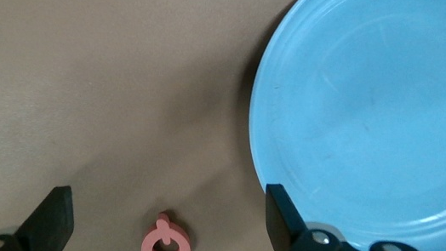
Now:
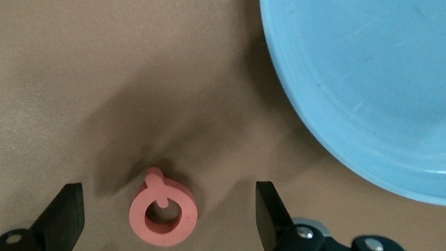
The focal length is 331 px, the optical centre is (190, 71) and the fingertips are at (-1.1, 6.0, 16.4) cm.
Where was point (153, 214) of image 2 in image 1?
[158, 247]
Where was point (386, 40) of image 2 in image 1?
[342, 146]
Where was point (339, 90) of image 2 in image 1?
[303, 177]
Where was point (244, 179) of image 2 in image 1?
[227, 230]
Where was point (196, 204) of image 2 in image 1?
[190, 245]
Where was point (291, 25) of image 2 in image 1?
[272, 129]
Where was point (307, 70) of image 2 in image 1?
[280, 161]
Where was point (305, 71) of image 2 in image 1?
[278, 162]
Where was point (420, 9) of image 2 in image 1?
[368, 128]
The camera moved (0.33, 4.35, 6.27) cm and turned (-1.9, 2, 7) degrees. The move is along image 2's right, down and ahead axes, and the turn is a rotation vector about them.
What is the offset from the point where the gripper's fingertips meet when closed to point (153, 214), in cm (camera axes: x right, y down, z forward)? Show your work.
Same point in image 1: (158, 247)
Lens distortion: small, but the shift is too small to rely on once the turn is undone
Estimated depth ~ 16.6 cm
Right of the camera = (x - centre x) * depth / focal length = (153 - 190) * 16.6 / 331 = -1.9 cm
Down from the camera = (y - centre y) * depth / focal length = (214 - 71) * 16.6 / 331 = 7.2 cm
Offset = (right, down, depth) - fingertips = (-1.9, 7.2, 16.6) - (-1.1, 6.0, 16.4) = (-0.8, 1.2, 0.2) cm
Would closing now pinch that exact spot? maybe
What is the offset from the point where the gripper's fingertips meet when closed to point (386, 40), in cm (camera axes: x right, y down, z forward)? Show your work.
Same point in image 1: (342, 146)
Lens distortion: small
Without the rotation = (342, 146) rotated by (1.9, -2, -7) degrees = (335, 116)
Shift in y = 116 - 40 = 76 px
Pixels from centre = 116 - 71 = 45 px
Depth = (focal length * move down - pixels from centre * move ahead) / shift = (331 * 4.35 - 45 * 6.27) / 76 = (1439.85 - 282.15) / 76 = 1157.7 / 76 = 15.2 cm
Right of the camera = (x - centre x) * depth / focal length = (386 - 190) * 15.2 / 331 = 9.0 cm
Down from the camera = (y - centre y) * depth / focal length = (40 - 71) * 15.2 / 331 = -1.4 cm
Offset = (right, down, depth) - fingertips = (9.0, -1.4, 15.2) - (-1.1, 6.0, 16.4) = (10.1, -7.4, -1.2) cm
Would closing now pinch that exact spot? no
